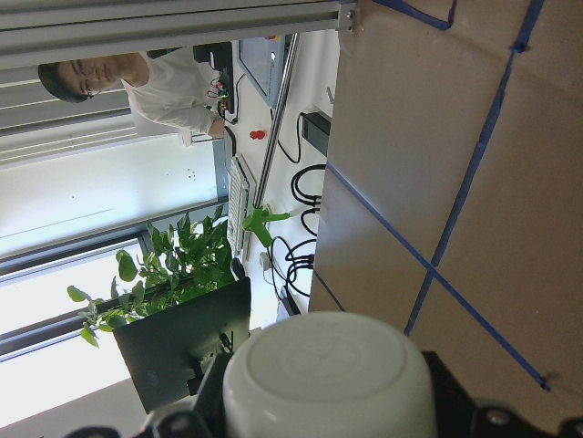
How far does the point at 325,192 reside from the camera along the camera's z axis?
0.674 meters

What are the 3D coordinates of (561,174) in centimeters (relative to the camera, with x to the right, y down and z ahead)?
(20.6, -3.4, 32.5)

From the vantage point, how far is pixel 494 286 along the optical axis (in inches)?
16.34

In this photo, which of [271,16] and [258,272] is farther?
[258,272]

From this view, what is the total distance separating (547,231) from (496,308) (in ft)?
0.355

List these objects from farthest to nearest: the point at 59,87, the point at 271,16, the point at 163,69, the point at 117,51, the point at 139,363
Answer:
the point at 163,69 → the point at 59,87 → the point at 139,363 → the point at 271,16 → the point at 117,51

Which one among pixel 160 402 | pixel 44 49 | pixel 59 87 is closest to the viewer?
pixel 44 49

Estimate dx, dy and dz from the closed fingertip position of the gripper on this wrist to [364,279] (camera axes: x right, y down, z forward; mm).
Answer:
(96, 34, 481)

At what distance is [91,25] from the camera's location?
1.196ft

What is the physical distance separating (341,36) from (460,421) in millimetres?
488

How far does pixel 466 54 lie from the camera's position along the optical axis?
37.1 cm

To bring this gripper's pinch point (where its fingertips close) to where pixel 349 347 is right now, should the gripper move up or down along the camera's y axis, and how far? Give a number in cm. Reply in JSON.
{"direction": "up", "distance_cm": 1.9}

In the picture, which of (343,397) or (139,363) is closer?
(343,397)

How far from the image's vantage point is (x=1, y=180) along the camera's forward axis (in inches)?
127.05

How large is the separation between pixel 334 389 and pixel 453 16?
1.208ft

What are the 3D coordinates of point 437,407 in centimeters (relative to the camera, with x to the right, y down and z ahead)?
(4.3, 5.7, 12.7)

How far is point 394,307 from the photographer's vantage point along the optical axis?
586mm

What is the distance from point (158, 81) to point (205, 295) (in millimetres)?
843

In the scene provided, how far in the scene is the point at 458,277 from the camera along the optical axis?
0.457 metres

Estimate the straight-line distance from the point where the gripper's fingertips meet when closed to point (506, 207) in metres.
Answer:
0.289

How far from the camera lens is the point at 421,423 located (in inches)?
4.28

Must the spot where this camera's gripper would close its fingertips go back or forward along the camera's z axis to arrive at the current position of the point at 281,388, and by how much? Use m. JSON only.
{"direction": "back", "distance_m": 0.048}

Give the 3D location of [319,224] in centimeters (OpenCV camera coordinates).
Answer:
(4.4, 0.8, 72.8)

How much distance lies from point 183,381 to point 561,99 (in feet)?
3.613

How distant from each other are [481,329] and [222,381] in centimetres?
39.4

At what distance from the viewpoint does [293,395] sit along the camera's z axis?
109mm

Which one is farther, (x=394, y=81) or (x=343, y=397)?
(x=394, y=81)
